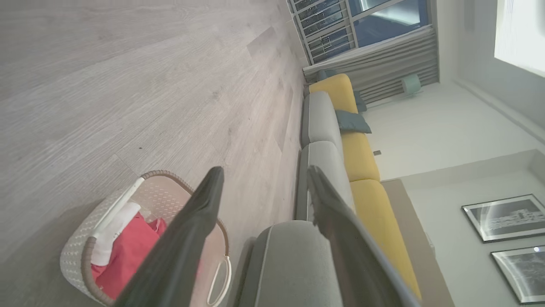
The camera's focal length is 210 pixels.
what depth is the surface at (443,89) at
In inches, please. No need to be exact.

139 inches

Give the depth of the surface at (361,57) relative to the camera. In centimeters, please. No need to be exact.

361 centimeters

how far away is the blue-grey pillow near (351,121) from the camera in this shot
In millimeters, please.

2937 millimeters

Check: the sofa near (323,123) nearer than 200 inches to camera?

yes

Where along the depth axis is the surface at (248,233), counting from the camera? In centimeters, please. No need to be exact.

91 centimeters

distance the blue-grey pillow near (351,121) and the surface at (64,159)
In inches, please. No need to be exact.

118 inches

